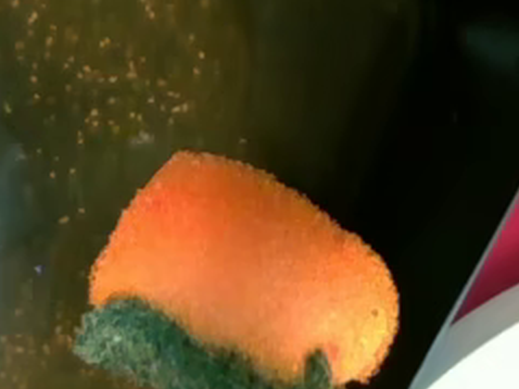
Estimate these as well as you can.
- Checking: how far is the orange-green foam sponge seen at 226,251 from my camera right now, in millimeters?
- 81 millimeters
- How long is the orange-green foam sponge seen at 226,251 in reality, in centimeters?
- 3.7 centimeters
